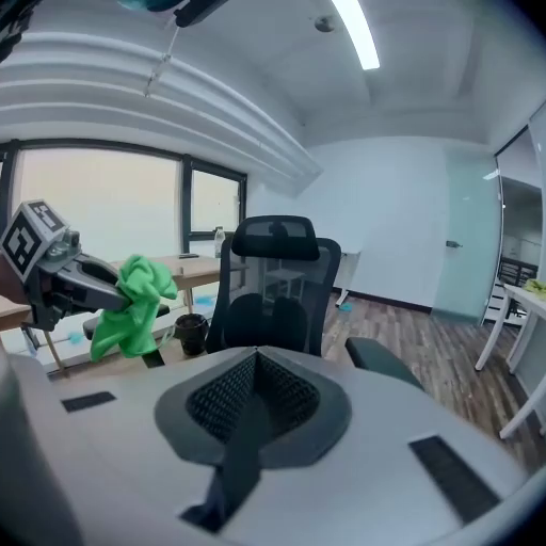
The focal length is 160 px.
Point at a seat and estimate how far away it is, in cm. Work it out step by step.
Position in the image: (277, 272)
Opposite edges: (220, 278), (328, 296)
Size in the image = √((328 - 220)² + (296 - 278)²) = 109 px
Real size ≈ 43.8 cm
Distance = focal length · real size / size in the image = 160 · 43.8 / 109 = 64.3 cm
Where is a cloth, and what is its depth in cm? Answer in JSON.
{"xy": [145, 282], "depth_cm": 18.3}
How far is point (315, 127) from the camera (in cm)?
227.1
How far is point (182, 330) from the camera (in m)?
1.092
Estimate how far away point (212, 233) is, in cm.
201.0
